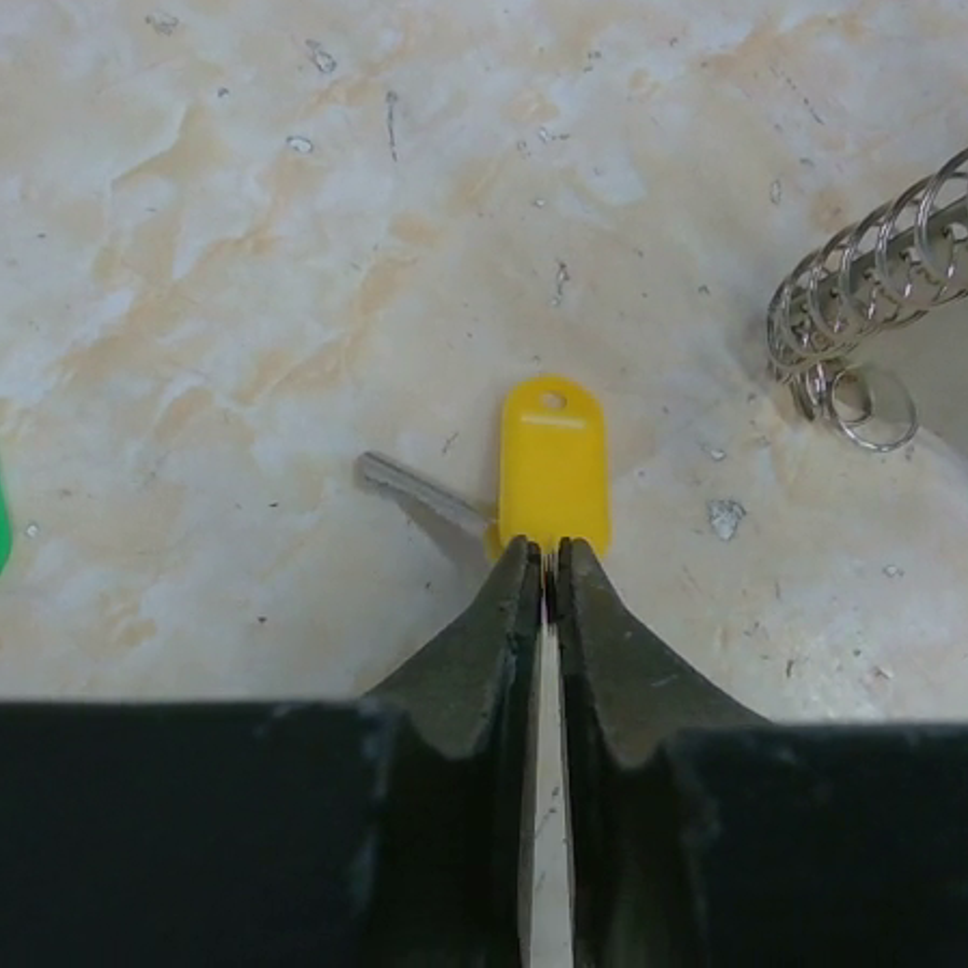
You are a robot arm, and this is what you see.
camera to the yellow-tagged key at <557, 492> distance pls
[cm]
17.0 cm.
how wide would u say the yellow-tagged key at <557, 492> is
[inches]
0.9 in.
